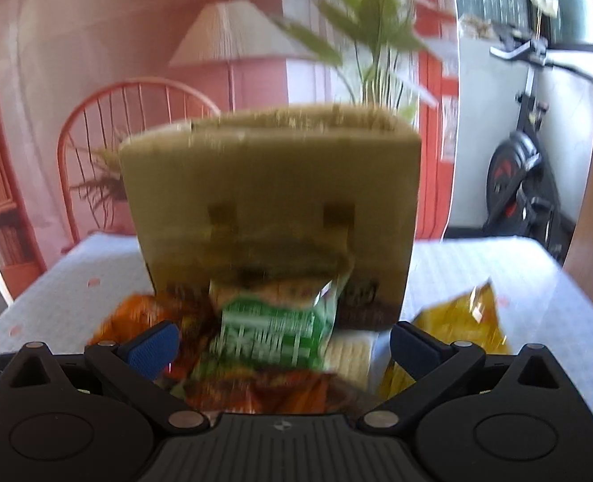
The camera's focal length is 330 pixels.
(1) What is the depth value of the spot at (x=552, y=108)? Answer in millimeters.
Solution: 994 mm
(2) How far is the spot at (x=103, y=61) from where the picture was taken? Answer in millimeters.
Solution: 491 mm
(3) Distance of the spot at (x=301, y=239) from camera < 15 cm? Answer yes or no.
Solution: No
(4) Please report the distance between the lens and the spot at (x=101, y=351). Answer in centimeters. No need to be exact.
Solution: 8 cm
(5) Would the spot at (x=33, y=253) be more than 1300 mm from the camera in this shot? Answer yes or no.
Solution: No
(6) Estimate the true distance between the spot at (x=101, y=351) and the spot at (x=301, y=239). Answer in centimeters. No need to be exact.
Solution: 24 cm
